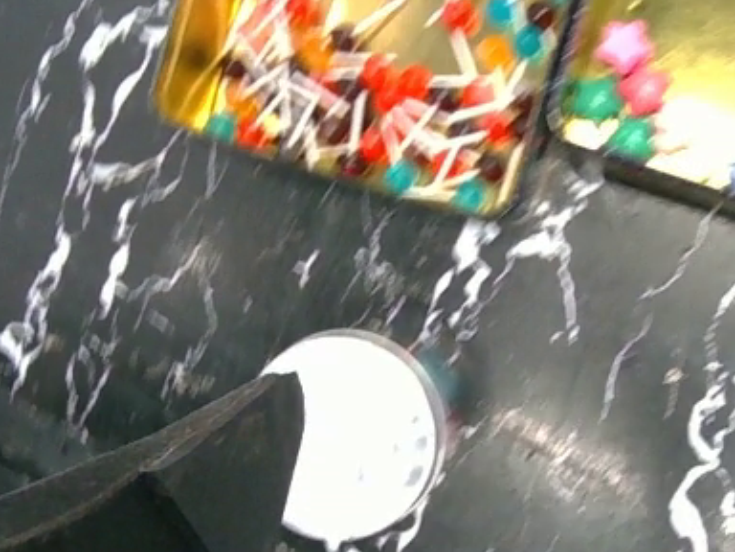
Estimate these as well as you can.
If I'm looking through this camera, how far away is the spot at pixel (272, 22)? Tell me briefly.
Roughly 40.5 cm.
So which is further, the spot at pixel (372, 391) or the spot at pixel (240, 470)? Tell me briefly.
That's the spot at pixel (372, 391).
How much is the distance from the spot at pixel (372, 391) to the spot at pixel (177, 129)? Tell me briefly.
Around 18.5 cm.
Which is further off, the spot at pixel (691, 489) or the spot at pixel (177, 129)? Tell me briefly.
The spot at pixel (177, 129) is further away.
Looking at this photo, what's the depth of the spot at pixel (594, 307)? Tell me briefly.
37.3 cm or so.
